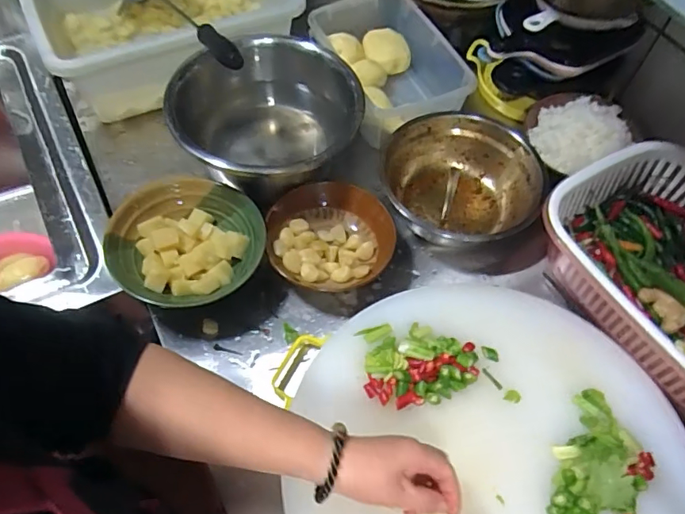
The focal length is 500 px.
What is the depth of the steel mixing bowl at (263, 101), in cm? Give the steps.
Opposite edges: (162, 108), (365, 107)
Actual span ≈ 28.3 cm
Span in pixels = √((365 − 162)² + (108 − 107)²) = 203 px
Depth = focal length × actual span ÷ span in pixels = 500 × 28.3 ÷ 203 = 69.7 cm
